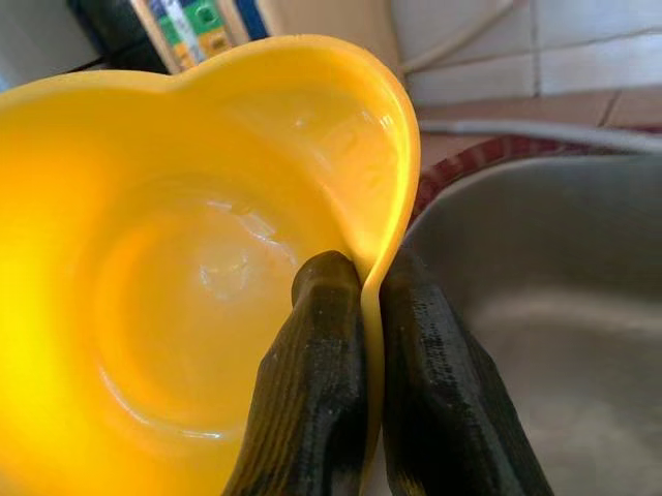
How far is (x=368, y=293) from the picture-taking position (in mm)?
72

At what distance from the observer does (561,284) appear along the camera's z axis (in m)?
0.33

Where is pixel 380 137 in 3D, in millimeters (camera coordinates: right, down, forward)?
(10, -22, 87)

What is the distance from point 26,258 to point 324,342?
10.3 cm

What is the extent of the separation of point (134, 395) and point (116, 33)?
353 millimetres

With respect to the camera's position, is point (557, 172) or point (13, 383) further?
point (557, 172)

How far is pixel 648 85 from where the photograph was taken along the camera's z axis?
0.971 ft

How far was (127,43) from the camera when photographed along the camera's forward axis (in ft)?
1.18

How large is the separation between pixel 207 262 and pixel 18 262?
52mm

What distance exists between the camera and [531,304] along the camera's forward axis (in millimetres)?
341

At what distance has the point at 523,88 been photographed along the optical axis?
13.75 inches

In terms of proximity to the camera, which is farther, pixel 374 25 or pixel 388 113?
pixel 374 25

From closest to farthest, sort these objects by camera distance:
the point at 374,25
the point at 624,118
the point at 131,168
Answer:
the point at 131,168 < the point at 624,118 < the point at 374,25

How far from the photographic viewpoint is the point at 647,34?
0.938ft

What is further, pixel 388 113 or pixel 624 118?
pixel 624 118

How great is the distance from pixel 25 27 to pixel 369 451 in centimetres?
43.4

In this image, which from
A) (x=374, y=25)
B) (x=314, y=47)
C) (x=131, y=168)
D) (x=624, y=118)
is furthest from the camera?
(x=374, y=25)

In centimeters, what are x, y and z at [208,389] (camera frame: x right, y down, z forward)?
(-3.7, 4.5, 12.3)

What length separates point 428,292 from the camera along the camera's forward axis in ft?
0.23

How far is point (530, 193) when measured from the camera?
11.69 inches

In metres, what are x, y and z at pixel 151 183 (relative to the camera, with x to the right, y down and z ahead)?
(-0.052, -0.016, 0.119)
